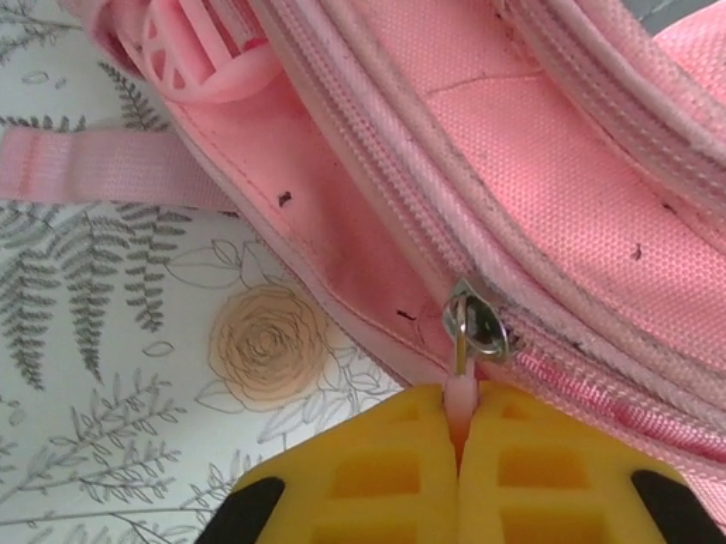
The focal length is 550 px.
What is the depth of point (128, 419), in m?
0.175
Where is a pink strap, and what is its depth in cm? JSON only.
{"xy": [100, 165], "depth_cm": 18.8}
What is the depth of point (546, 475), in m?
0.070
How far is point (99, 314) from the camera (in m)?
0.181
